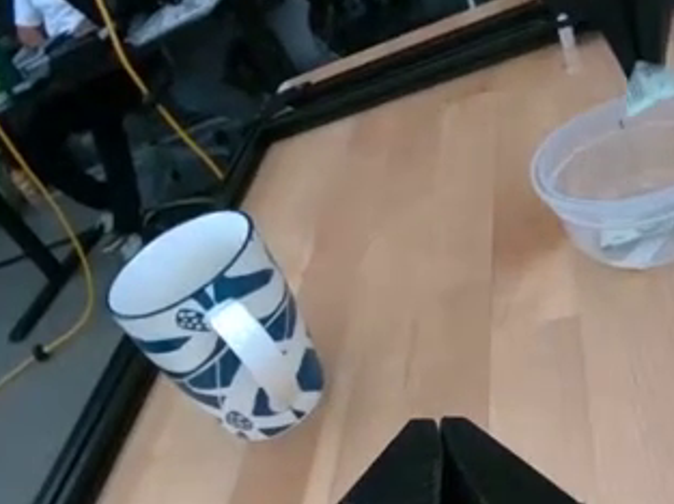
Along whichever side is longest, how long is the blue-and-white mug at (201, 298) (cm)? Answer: Best guess, 12.5 cm.
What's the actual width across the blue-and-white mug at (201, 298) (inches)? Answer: About 3.0 in, judging by the image.
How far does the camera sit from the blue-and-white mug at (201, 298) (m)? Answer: The depth is 0.322 m.
